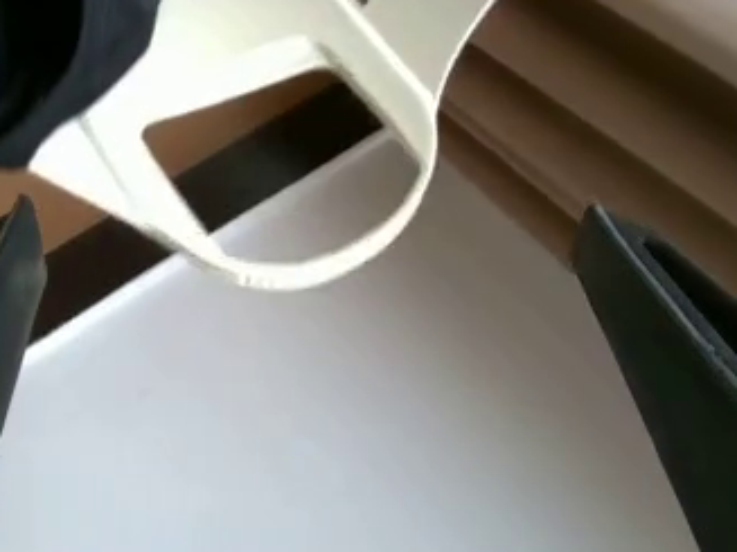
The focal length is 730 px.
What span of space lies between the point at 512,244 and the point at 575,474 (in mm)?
233

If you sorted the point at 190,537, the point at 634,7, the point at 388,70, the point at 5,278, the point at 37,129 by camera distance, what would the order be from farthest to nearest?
the point at 190,537 > the point at 634,7 > the point at 388,70 > the point at 37,129 > the point at 5,278

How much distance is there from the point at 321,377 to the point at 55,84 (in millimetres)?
519

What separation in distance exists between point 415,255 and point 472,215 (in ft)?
0.247

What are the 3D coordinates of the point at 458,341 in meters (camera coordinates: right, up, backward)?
(0.084, -0.063, -0.726)

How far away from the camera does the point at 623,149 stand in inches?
21.99

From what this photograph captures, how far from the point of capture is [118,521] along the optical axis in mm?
658

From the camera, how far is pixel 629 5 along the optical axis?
1.659 ft

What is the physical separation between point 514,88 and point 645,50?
12.2 cm

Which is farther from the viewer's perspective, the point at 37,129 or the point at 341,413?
the point at 341,413

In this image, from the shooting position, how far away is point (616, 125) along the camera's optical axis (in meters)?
0.548

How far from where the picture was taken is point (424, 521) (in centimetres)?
64.9

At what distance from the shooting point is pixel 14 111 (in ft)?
0.746

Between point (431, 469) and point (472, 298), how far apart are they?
17.6 centimetres

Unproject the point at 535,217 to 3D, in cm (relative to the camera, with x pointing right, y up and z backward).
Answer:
(16.3, 5.8, -75.9)

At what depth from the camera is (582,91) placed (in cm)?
55.7

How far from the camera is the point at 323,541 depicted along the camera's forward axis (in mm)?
645

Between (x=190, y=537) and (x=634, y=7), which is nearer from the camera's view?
(x=634, y=7)

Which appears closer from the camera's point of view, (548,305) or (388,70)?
(388,70)

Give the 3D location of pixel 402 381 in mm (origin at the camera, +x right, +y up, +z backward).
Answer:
(30, -101, -710)

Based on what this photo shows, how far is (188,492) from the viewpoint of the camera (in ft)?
2.198

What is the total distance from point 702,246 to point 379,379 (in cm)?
30.0

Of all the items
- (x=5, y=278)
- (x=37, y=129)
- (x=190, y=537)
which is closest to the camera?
(x=5, y=278)
